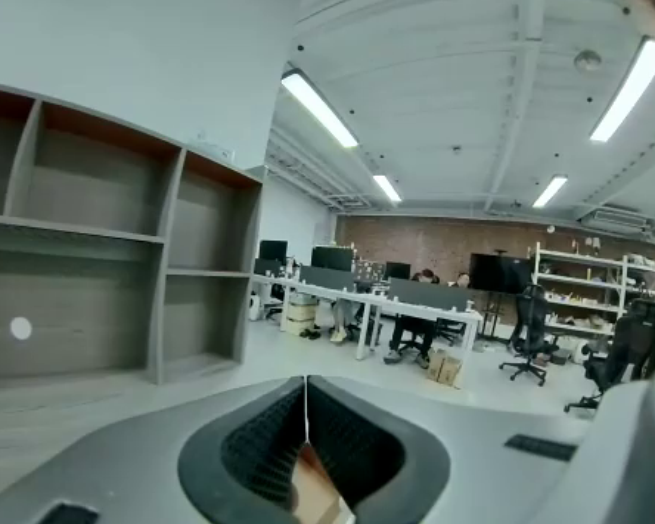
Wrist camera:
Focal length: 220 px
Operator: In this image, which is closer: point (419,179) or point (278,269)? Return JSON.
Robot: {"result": "point (278,269)"}
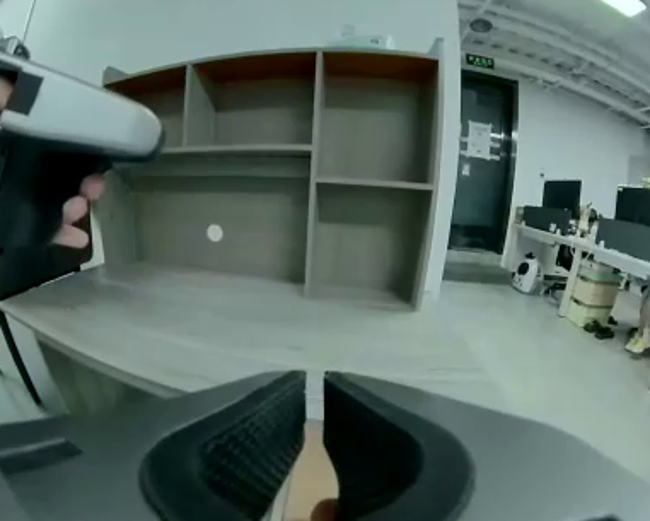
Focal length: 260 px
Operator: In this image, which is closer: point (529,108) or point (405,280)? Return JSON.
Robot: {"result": "point (405,280)"}
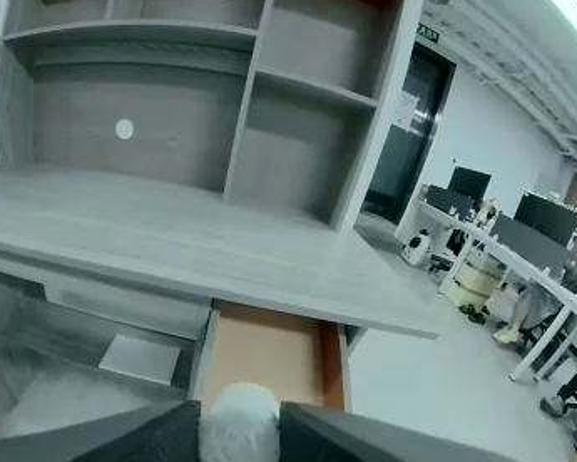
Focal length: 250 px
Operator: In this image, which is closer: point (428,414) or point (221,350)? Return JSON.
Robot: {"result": "point (221,350)"}
